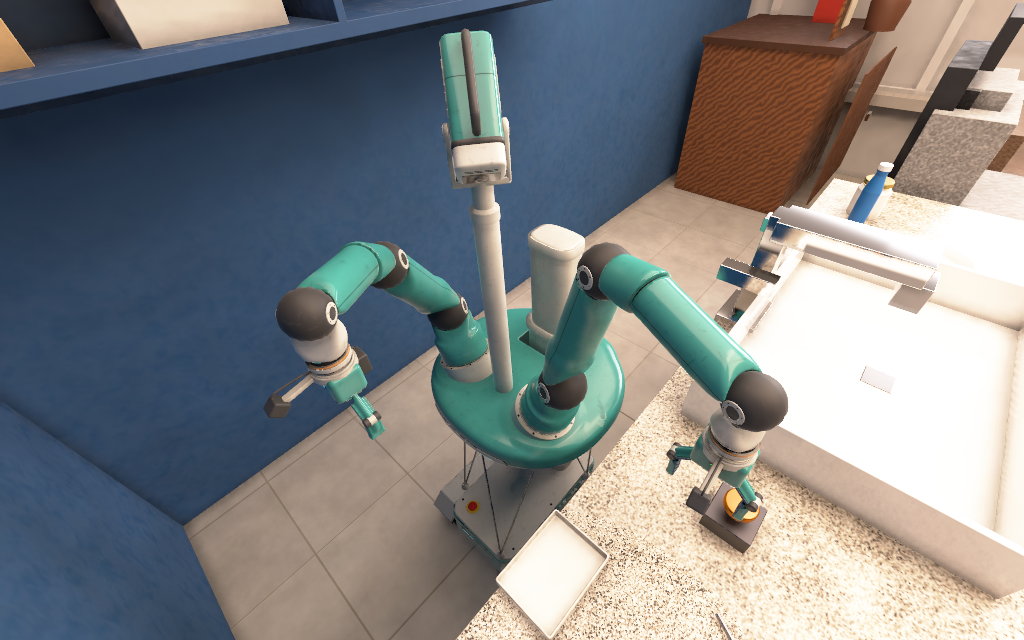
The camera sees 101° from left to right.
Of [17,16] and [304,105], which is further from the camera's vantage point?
[304,105]

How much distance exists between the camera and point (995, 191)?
1743 millimetres

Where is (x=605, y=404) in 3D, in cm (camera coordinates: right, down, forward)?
(24.3, 22.0, 109.7)

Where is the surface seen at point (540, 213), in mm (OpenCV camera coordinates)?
(181, -678, 2686)

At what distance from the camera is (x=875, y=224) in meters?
1.452

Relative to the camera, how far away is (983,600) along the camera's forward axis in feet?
2.172

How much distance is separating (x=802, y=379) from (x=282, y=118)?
5.563 feet

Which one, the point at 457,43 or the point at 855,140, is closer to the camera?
the point at 457,43

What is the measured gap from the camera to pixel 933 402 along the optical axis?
0.921m

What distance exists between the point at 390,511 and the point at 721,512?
1.441 m

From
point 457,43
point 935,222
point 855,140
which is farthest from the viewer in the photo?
point 855,140

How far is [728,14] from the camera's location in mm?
3384

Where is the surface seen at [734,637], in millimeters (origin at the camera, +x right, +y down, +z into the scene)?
(340, 485, 645)

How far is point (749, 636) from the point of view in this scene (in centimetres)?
64.5

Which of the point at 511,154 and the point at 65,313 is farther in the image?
the point at 511,154

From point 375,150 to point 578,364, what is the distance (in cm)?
133.4

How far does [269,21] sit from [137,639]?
1435 mm

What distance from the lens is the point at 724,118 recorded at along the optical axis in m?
3.205

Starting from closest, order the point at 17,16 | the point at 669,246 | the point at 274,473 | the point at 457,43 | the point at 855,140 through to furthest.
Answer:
the point at 457,43 < the point at 17,16 < the point at 274,473 < the point at 669,246 < the point at 855,140

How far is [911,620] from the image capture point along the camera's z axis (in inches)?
25.54

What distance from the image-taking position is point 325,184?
159.4cm

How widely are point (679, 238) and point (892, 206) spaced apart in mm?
1660

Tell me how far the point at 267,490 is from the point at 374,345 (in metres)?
0.785
